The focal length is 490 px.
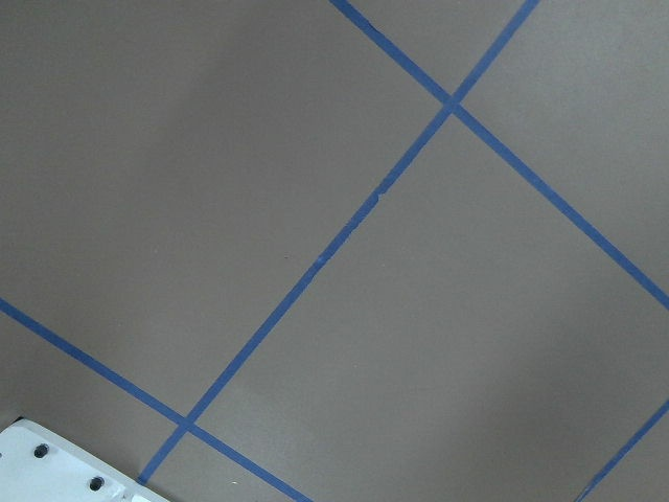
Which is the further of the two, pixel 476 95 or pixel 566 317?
pixel 566 317

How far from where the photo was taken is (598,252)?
0.477 meters

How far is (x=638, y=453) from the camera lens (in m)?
0.528

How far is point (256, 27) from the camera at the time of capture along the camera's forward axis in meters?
0.408

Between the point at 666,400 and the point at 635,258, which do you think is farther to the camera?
the point at 666,400

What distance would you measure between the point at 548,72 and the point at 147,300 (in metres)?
0.418

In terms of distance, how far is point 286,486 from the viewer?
0.497m

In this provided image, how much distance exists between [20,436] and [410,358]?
37.5 centimetres

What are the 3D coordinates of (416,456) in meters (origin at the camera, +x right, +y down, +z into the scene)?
(0.084, 0.210, 0.504)

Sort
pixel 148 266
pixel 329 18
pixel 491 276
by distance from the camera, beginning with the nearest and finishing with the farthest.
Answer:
pixel 329 18 → pixel 148 266 → pixel 491 276

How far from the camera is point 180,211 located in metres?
0.433

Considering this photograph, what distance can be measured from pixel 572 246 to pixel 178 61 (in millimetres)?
399

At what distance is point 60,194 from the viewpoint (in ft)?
1.379

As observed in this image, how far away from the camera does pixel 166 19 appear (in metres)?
0.401

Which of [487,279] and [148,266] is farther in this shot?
[487,279]

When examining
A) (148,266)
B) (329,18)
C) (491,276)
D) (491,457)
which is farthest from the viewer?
(491,457)

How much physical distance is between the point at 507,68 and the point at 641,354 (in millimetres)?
323

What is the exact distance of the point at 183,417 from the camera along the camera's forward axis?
47.2 cm

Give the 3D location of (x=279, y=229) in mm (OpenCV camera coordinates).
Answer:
(-51, -22, 444)

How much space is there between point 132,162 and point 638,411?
0.566 metres

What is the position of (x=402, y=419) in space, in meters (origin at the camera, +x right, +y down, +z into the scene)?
(0.069, 0.169, 0.494)

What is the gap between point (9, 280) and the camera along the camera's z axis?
1.415 ft

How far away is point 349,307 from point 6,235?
31.1cm
